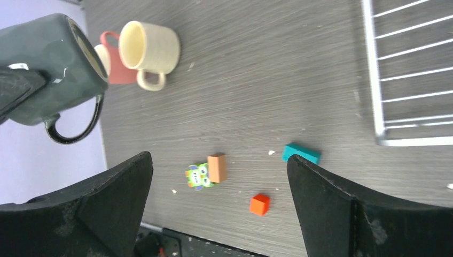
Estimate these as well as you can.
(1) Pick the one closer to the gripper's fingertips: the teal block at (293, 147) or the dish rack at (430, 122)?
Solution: teal block
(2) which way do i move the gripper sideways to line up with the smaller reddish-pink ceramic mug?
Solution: left
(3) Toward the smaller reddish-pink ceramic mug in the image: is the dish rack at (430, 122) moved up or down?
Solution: up
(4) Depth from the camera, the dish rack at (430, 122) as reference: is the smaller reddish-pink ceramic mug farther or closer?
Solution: farther
